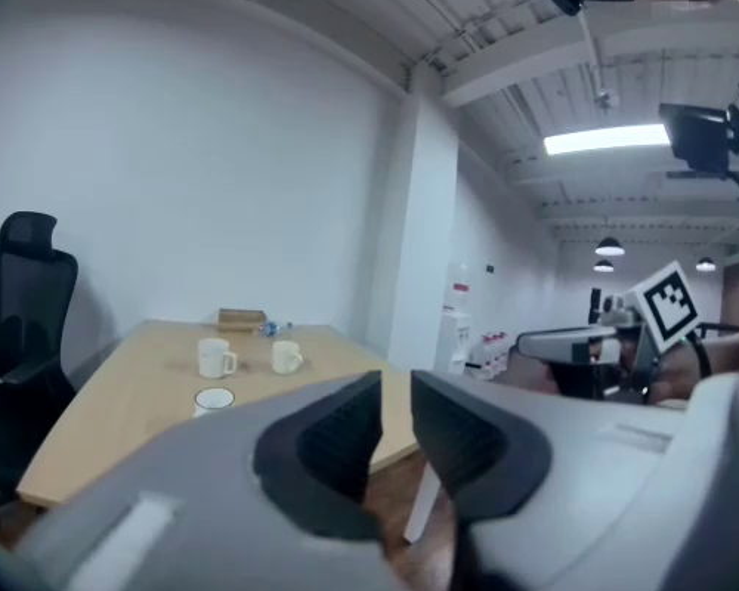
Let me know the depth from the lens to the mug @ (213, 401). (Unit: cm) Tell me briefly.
It's roughly 38 cm from the lens.
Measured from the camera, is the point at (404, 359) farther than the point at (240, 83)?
Yes
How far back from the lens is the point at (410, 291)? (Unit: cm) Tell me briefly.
Somewhere near 144 cm.
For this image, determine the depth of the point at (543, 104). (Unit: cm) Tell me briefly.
The camera is 130 cm from the point at (543, 104).
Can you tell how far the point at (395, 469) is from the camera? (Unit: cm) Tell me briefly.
Estimated at 44 cm.
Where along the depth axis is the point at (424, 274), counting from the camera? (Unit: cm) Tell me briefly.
I'd estimate 150 cm.
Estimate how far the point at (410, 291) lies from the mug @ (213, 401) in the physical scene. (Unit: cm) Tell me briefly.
approx 123 cm
